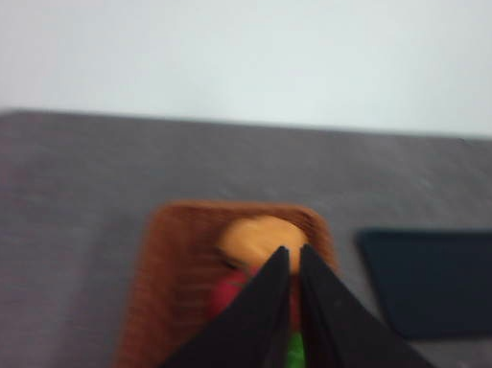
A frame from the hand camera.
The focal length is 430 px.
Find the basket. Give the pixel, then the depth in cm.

(x=164, y=284), 44 cm

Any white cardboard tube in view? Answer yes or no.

No.

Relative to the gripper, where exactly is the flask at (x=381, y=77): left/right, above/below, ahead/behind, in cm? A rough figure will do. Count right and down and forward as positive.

Not in this picture.

